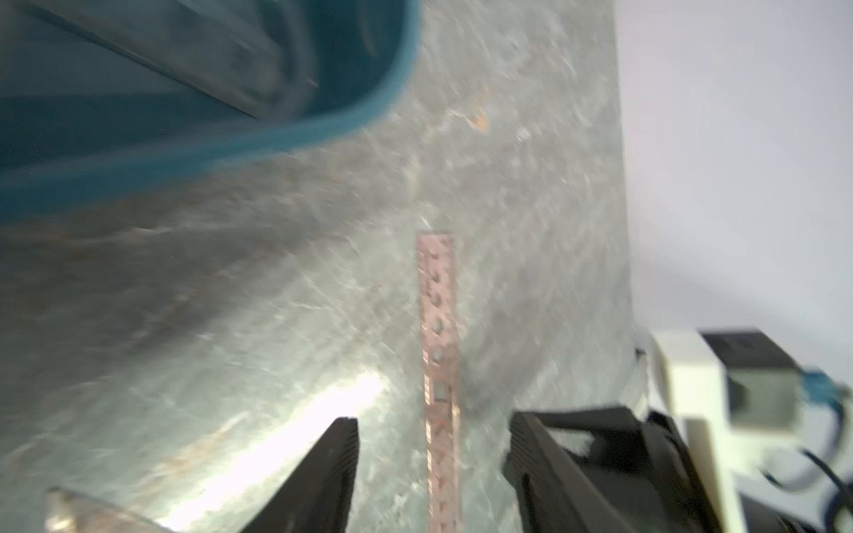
Query: The dark teal storage box @ column 129, row 132 is where the thin ruler @ column 436, row 276 has to end up. Which way does it move, left or right?
Result: left
Query: Looking at the picture, is the thin ruler @ column 436, row 276 down or up from the dark teal storage box @ column 129, row 132? Just say which.
Result: down
Query: Relative to the dark teal storage box @ column 129, row 132, is the thin ruler @ column 436, row 276 farther from or closer to the camera?
Result: farther
